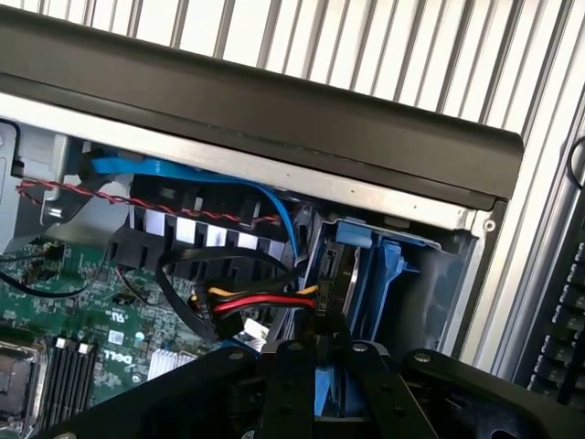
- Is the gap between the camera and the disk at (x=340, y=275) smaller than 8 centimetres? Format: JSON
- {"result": false}
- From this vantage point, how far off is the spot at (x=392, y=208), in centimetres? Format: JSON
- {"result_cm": 15.4}
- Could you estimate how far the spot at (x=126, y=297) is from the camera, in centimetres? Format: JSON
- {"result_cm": 31.3}
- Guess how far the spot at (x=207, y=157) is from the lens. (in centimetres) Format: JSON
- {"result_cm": 15.4}
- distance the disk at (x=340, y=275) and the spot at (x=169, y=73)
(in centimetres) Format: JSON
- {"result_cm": 11.9}
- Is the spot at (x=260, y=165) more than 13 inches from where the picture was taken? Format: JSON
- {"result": false}
